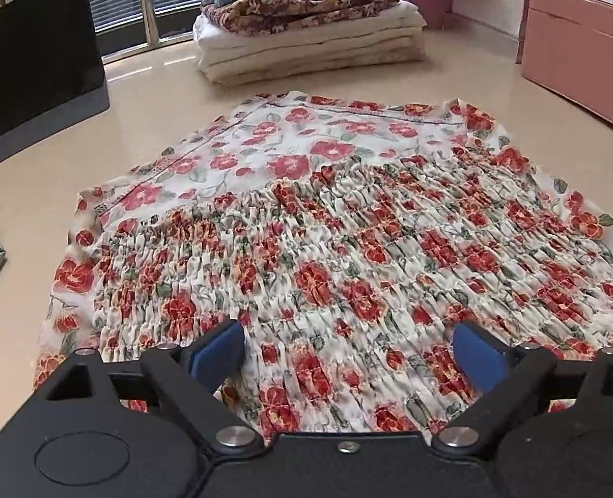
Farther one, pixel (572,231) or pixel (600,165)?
Pixel (600,165).
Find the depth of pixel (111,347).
Approx. 15.6 centimeters.
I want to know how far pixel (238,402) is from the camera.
Approx. 13.7 centimeters.
